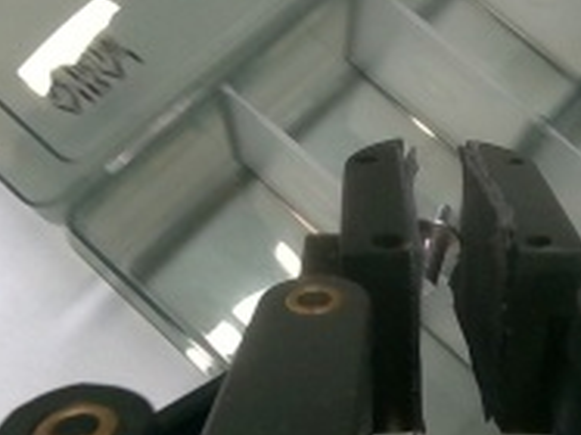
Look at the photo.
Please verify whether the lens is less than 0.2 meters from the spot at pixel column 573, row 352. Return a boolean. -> true
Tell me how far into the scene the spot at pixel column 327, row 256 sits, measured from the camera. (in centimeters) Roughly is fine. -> about 10 centimeters
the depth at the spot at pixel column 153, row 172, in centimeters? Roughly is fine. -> about 21 centimeters
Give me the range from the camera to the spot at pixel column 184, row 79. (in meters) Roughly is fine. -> about 0.20 meters
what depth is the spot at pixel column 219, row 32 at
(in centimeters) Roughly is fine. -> about 20 centimeters
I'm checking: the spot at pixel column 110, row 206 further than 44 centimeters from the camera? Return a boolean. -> false
